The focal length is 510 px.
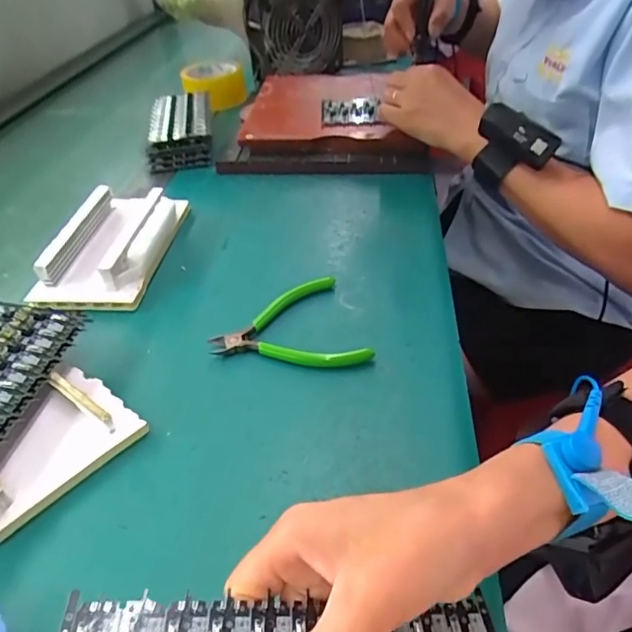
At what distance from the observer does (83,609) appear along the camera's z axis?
7.35 inches

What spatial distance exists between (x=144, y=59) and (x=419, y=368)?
139.1 centimetres

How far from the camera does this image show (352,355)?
0.364 m

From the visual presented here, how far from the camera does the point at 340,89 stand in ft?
2.396

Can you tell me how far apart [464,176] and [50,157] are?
23.96 inches

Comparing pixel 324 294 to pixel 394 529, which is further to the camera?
pixel 324 294

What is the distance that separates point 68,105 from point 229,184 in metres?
0.577

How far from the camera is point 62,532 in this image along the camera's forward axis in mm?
286

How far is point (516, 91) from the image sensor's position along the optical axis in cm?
56.1

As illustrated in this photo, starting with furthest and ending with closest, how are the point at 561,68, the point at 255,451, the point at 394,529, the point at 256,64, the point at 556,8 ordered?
the point at 256,64 > the point at 556,8 > the point at 561,68 > the point at 255,451 > the point at 394,529

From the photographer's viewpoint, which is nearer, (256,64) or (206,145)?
(206,145)

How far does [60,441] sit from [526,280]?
53.8cm

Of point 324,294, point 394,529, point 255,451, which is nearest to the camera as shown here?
point 394,529

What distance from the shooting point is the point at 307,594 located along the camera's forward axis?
0.675 ft

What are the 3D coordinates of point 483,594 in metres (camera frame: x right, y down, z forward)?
(0.071, 0.118, 0.215)

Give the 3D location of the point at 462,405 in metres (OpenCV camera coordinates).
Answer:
(0.098, 0.059, 0.339)

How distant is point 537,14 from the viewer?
59.7 cm

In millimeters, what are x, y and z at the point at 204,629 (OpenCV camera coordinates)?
(-41, 116, 188)

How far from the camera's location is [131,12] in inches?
57.92

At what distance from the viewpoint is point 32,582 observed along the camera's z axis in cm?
26.9

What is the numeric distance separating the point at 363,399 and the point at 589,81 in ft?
1.286

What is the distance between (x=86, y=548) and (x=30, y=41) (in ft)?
4.407

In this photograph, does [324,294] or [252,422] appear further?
[324,294]
